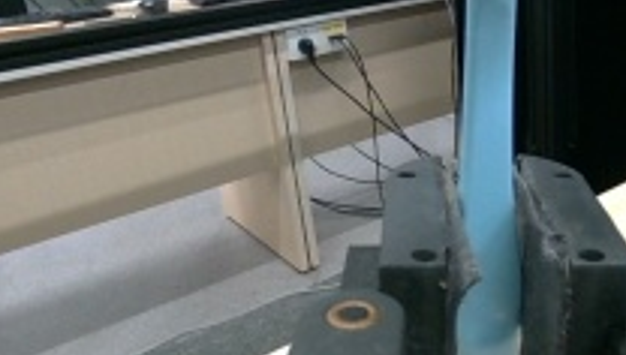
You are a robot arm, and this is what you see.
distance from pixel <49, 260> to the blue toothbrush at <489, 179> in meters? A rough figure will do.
2.4 m.
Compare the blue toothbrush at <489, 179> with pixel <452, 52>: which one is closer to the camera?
The blue toothbrush at <489, 179>.
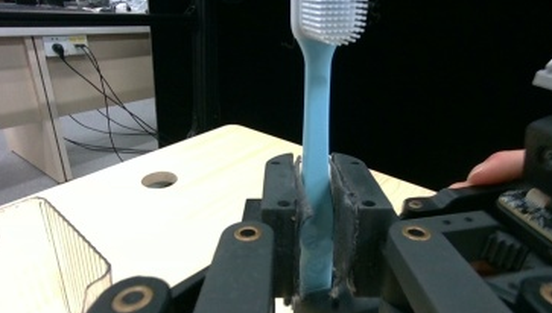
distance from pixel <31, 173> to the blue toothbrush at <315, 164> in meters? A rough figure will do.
2.0 m.
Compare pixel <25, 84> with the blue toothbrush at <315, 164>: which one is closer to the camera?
The blue toothbrush at <315, 164>.
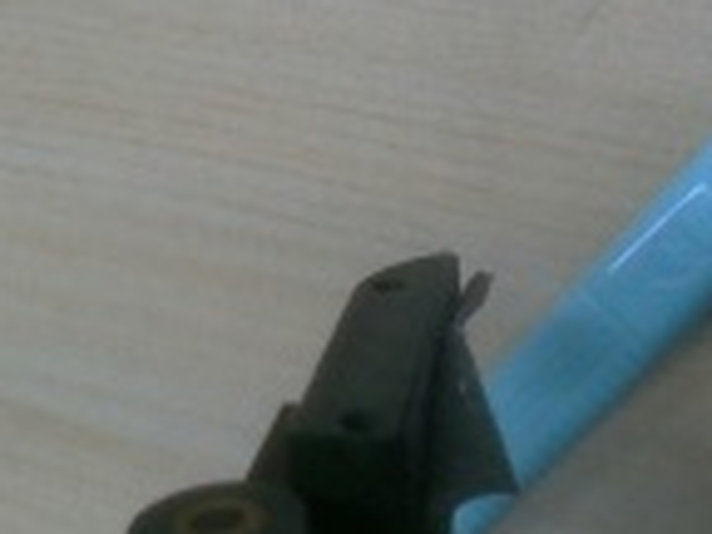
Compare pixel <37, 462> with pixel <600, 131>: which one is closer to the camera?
Pixel <600, 131>.
